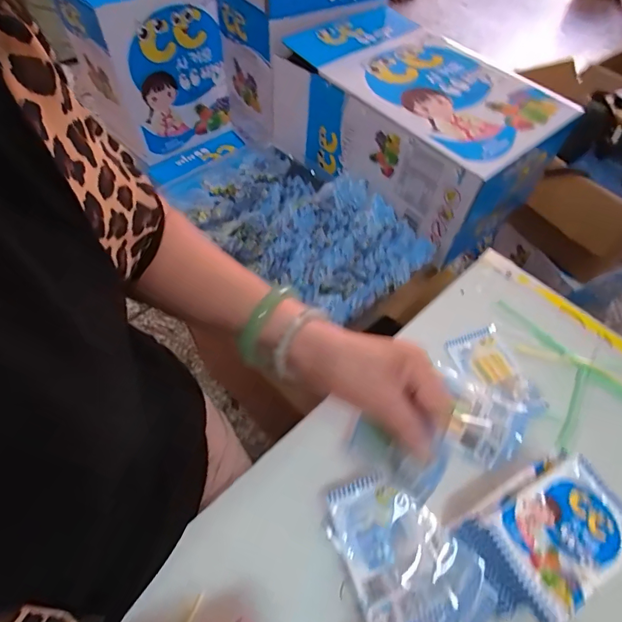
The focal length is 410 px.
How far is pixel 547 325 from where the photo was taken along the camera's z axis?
48.6 cm

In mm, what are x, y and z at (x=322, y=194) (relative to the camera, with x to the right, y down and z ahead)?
(23, -223, 759)

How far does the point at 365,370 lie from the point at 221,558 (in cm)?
20.6

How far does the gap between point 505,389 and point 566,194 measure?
0.782m

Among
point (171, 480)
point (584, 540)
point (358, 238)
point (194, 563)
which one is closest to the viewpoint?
point (584, 540)

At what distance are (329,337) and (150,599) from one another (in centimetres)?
24.3

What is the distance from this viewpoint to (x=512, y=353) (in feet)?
1.530

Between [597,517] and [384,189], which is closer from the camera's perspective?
[597,517]

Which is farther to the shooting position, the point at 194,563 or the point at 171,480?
the point at 171,480

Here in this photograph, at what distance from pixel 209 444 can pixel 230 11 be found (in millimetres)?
860

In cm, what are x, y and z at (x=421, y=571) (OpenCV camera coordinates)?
(8.7, 20.1, 33.6)

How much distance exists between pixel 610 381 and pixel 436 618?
0.989 ft

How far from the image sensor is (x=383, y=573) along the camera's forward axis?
33.4 cm

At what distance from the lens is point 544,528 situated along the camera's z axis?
0.312 m

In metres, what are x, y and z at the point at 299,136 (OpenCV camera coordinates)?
(-0.024, -0.365, 0.827)

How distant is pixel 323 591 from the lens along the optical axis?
35.0 cm

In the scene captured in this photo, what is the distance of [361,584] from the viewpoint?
1.079ft

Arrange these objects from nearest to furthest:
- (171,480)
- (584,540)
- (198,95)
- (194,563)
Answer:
(584,540)
(194,563)
(171,480)
(198,95)

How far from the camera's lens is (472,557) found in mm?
341

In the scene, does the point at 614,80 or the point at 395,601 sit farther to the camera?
the point at 614,80

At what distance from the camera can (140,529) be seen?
0.415 m

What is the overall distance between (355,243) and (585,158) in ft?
2.449

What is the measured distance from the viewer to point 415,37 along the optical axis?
75.9cm
